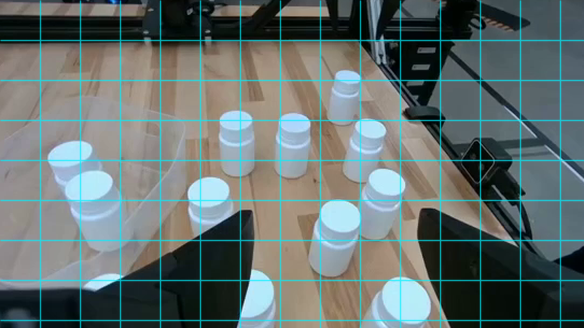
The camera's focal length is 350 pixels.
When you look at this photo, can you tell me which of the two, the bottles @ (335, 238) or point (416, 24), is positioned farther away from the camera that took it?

point (416, 24)

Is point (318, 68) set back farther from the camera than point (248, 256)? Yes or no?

yes

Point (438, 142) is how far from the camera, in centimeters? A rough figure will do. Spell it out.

fifty centimetres

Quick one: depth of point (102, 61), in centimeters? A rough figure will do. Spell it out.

sixty centimetres

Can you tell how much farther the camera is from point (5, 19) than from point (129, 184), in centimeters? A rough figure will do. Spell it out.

twenty-five centimetres

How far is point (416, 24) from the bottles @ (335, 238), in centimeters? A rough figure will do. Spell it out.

sixty-eight centimetres

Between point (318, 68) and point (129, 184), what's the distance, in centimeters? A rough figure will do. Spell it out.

thirty-nine centimetres

